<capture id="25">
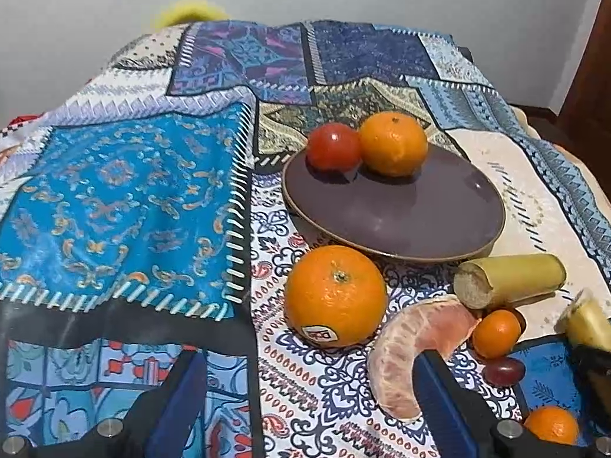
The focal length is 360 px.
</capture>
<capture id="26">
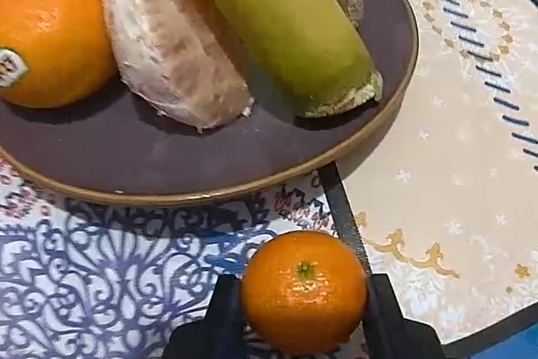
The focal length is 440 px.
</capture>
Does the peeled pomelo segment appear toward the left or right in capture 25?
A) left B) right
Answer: B
